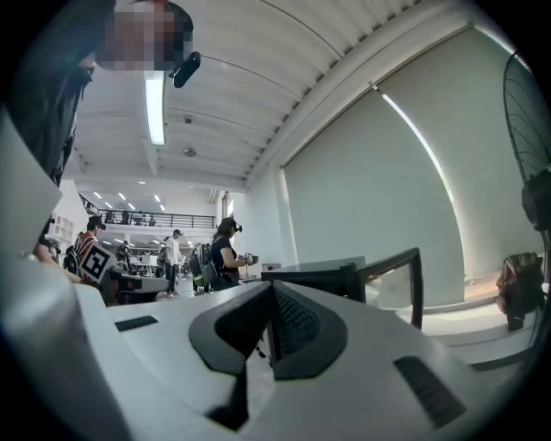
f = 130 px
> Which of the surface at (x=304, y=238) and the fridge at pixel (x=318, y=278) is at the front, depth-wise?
The fridge at pixel (x=318, y=278)
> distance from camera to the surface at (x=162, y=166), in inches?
About 78 in
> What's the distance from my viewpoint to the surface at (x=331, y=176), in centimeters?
About 137 cm
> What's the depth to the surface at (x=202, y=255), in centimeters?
About 119 cm
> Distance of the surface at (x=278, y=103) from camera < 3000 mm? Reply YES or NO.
YES
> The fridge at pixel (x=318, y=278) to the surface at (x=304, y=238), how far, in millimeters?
About 1341 mm
